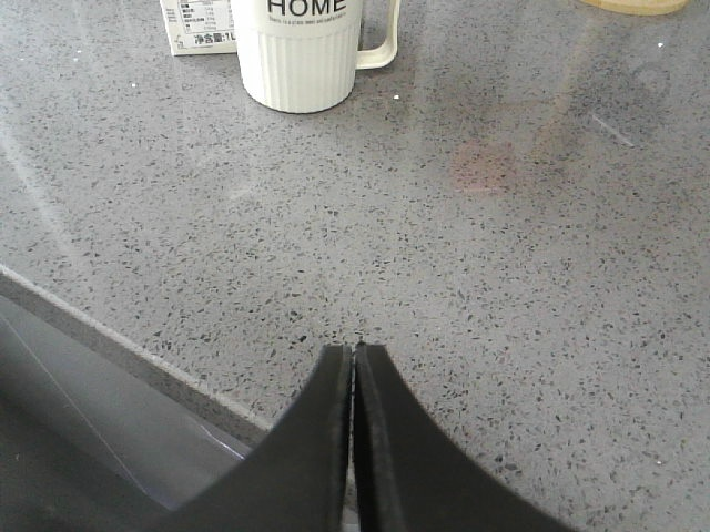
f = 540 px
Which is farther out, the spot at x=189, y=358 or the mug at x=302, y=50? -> The mug at x=302, y=50 is more distant.
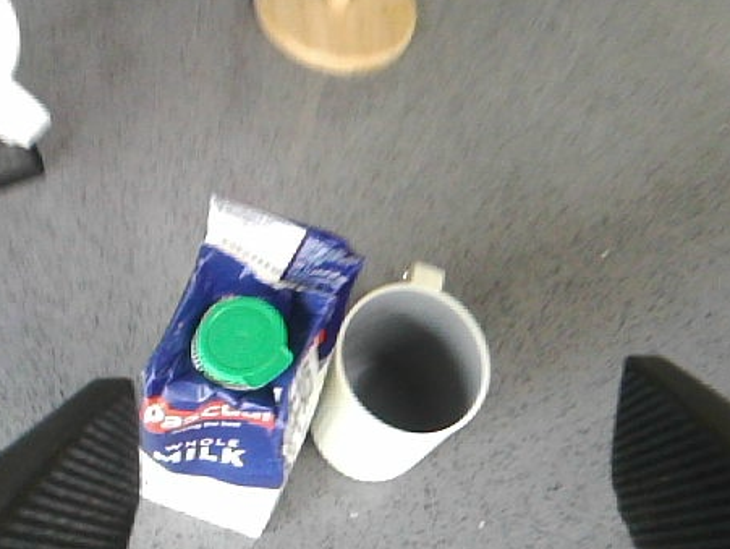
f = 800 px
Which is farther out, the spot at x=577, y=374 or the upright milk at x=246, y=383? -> The spot at x=577, y=374 is more distant.
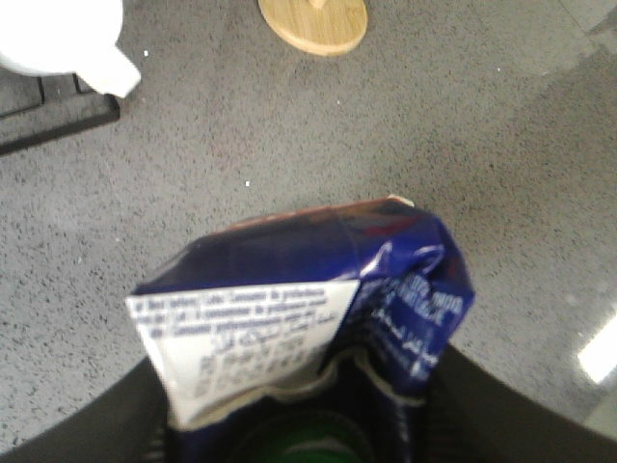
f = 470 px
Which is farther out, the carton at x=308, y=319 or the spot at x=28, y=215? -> The spot at x=28, y=215 is more distant.
